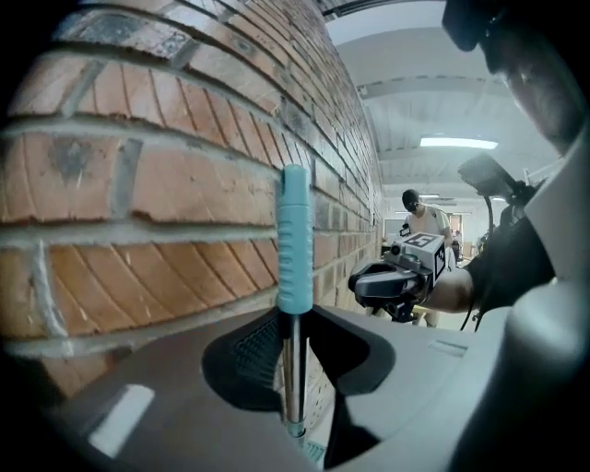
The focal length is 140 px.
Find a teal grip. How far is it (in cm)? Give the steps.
Position in the image: (296, 243)
Endpoints: (278, 240), (312, 240)
Apparent size = 312 − 278 = 34 px
True size ≈ 2.3 cm
Distance from the camera = focal length × true size ÷ apparent size = 140 × 2.3 ÷ 34 = 9.5 cm
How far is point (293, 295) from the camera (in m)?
0.092
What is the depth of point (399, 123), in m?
1.425
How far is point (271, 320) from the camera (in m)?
0.083
